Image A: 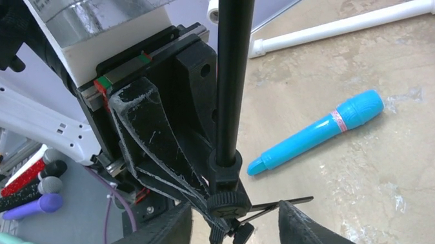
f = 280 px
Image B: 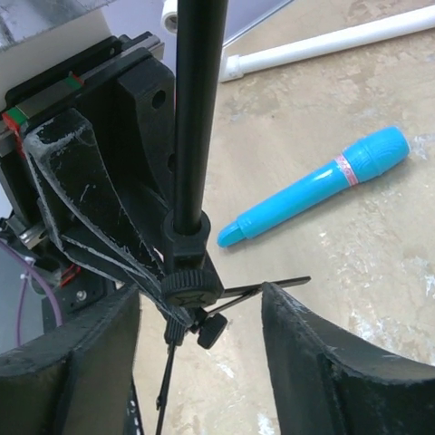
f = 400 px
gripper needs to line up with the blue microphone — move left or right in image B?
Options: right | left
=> right
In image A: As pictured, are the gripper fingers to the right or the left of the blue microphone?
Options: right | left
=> left
